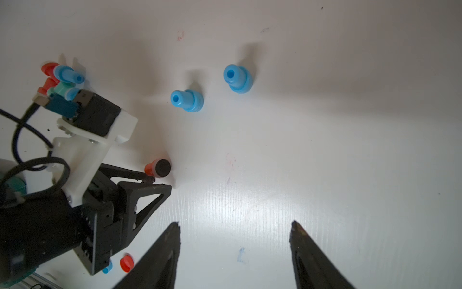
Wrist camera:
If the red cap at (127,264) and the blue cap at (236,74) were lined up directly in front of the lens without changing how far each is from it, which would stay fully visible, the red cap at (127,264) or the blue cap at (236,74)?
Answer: the blue cap
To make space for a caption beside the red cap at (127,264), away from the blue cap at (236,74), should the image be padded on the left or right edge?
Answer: left
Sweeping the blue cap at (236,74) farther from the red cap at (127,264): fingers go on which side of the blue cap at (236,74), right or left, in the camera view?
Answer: left
